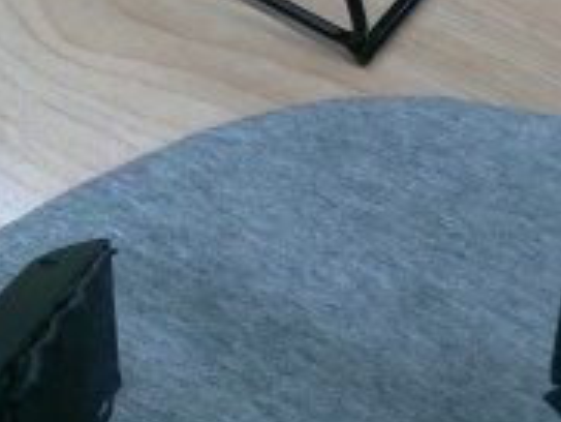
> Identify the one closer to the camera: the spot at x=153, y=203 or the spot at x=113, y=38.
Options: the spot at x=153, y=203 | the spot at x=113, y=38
the spot at x=153, y=203
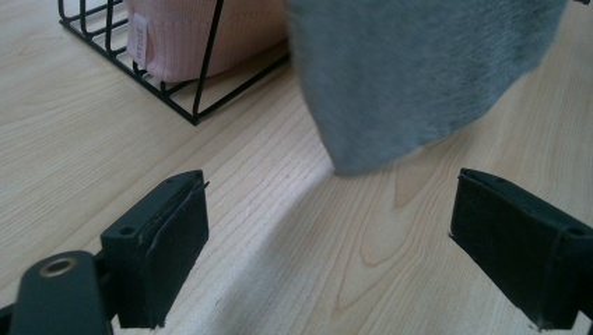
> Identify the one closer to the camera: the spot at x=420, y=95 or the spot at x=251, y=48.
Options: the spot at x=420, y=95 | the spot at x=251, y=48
the spot at x=420, y=95
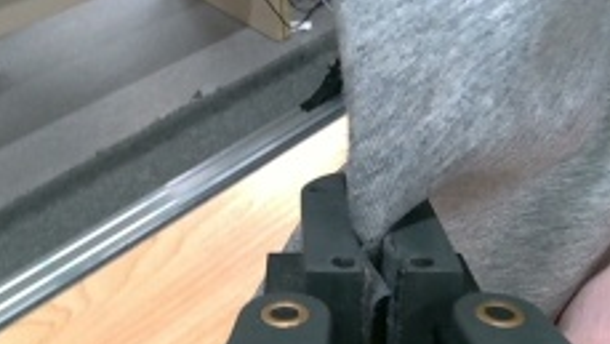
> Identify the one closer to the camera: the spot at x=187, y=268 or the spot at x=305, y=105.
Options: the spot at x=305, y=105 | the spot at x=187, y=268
the spot at x=187, y=268
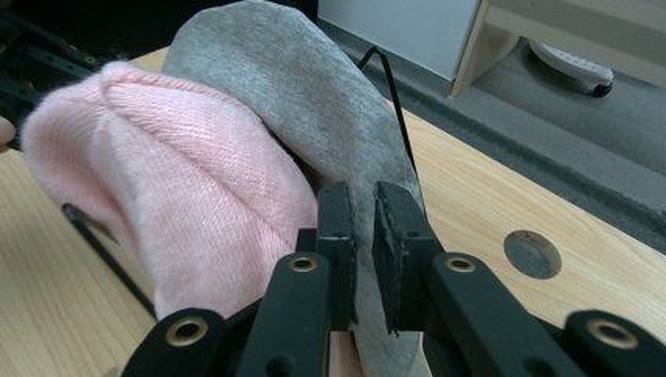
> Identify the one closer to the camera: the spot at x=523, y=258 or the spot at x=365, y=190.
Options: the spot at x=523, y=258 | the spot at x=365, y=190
the spot at x=365, y=190
